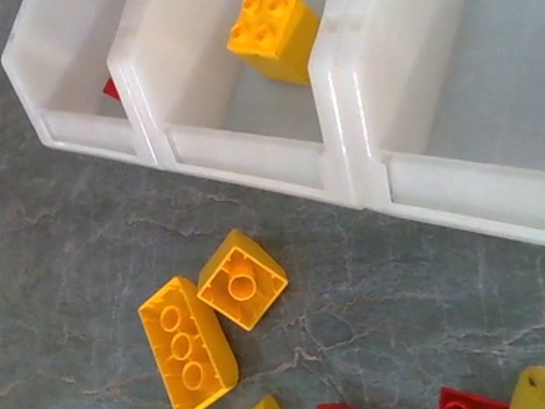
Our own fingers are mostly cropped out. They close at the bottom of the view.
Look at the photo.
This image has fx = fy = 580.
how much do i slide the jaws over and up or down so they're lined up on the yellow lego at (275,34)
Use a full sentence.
Depth aside, aligning with the yellow lego at (275,34) needs a move of 2.6 centimetres to the right and 1.3 centimetres up.
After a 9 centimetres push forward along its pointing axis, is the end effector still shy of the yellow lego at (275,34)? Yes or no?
Yes
